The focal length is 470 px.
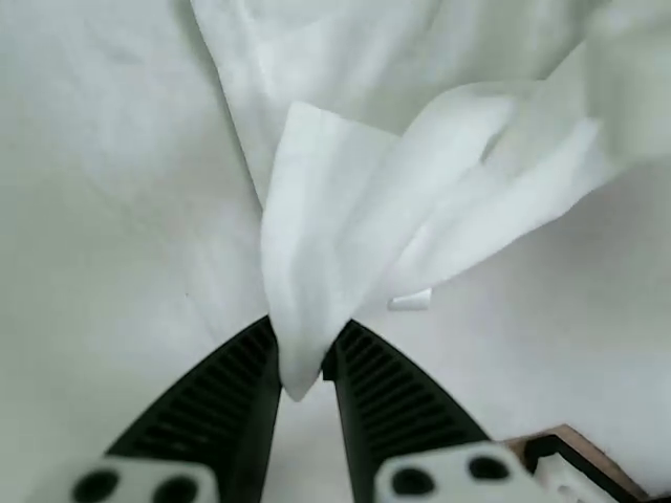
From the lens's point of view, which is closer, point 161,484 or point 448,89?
point 161,484

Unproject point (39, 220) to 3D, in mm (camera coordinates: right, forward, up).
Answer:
(-133, 215, 14)

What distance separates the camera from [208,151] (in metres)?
0.199

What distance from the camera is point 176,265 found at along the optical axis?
8.44 inches

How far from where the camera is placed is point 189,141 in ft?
0.651

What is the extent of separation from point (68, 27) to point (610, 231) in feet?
0.768

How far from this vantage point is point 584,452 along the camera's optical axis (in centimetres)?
22.3

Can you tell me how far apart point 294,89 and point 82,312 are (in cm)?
14.4

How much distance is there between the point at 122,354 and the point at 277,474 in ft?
0.319

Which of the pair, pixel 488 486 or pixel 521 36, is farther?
pixel 521 36

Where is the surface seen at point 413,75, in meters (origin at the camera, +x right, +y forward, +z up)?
(0.030, 0.183, 0.067)

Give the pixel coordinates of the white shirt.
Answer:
[346, 220]

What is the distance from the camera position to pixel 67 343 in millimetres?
230

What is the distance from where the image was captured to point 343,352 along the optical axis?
11.6 centimetres

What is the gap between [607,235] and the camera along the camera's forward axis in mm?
193

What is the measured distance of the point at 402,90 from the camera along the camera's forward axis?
0.185 meters

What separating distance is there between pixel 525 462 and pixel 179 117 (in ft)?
0.730
